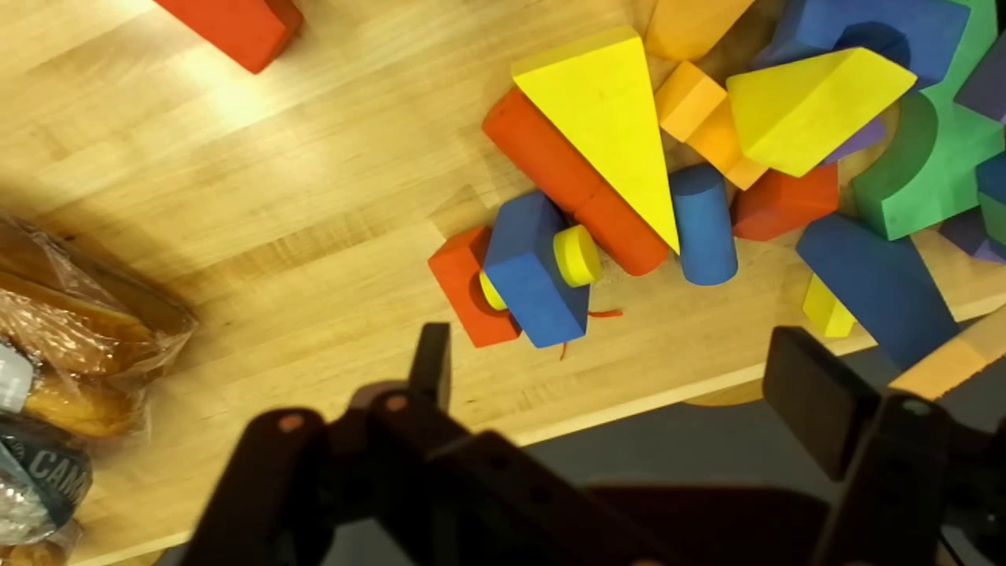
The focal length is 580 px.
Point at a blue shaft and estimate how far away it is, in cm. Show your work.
Location: (706, 233)
Edge pixels: (694, 166), (712, 285)
Apparent span = √((712 - 694)² + (285 - 166)²) = 120 px
Physical span ≈ 8.4 cm
Depth = focal length · physical span / apparent span = 580 · 8.4 / 120 = 40.6 cm
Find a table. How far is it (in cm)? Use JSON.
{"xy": [313, 330], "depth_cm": 48.0}
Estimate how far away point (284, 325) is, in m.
0.476
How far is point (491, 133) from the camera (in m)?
0.354
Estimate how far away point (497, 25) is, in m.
0.347
